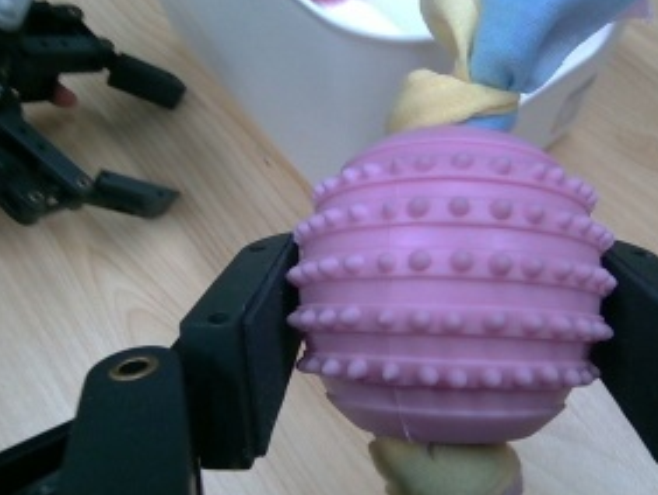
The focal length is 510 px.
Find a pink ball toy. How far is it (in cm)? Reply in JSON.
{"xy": [451, 279], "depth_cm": 7.1}
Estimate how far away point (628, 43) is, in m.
0.358
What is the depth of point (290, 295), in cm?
9.2
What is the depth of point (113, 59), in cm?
29.0
